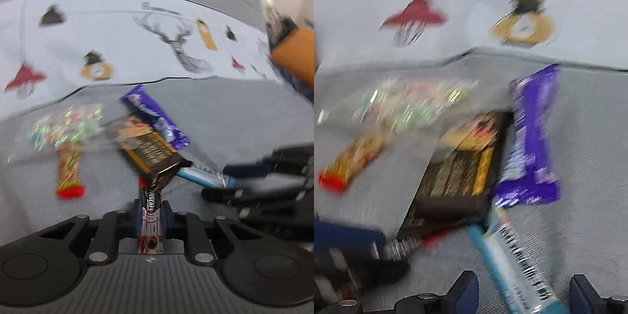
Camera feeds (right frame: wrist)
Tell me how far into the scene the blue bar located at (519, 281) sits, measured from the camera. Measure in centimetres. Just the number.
16.2
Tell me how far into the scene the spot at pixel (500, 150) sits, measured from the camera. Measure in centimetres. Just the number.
22.1
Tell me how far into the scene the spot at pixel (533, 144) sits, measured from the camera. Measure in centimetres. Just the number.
21.1
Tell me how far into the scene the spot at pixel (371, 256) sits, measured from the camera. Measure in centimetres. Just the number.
16.5
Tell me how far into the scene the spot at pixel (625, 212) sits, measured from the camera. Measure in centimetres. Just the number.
18.7
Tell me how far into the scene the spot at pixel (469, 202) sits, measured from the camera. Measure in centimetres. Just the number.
18.8
